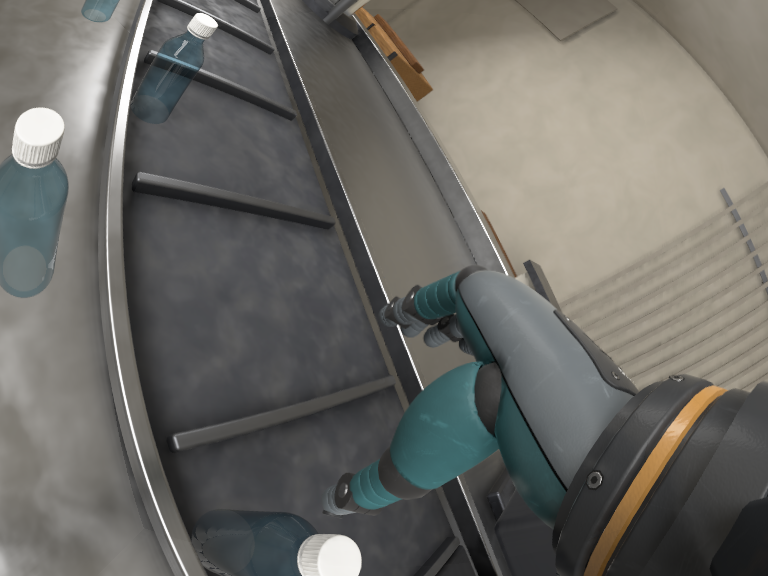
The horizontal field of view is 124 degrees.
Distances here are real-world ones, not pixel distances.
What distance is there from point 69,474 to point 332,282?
16.07 inches

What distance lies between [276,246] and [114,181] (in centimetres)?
23.2

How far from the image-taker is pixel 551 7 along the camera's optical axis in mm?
2456

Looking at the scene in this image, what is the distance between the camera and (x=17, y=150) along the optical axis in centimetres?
10.5

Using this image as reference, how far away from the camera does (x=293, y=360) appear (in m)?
0.39

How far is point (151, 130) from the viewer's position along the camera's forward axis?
0.35 meters

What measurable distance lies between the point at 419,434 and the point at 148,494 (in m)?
0.21

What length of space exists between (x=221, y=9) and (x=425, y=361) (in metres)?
0.95

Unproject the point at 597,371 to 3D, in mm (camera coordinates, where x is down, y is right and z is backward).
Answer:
(21, 54, -78)

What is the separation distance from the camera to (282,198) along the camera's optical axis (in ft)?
1.66

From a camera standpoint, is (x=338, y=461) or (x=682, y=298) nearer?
(x=338, y=461)

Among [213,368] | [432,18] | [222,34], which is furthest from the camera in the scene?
[432,18]

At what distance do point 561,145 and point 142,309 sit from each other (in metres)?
3.12

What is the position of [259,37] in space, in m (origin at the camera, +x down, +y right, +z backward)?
(-0.636, -0.316, -0.708)

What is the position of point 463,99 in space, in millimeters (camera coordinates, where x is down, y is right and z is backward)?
(-1839, 776, -3076)

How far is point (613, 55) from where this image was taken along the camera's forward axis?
2.23 metres

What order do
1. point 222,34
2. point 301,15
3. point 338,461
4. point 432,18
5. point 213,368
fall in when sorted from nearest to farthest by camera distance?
point 213,368
point 338,461
point 222,34
point 301,15
point 432,18

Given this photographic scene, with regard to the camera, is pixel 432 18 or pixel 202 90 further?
pixel 432 18

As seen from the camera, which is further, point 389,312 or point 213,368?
point 213,368

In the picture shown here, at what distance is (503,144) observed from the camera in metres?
2.87

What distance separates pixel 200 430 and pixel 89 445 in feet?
0.32

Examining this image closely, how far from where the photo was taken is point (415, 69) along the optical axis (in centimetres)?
247.8

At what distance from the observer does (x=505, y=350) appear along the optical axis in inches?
3.70
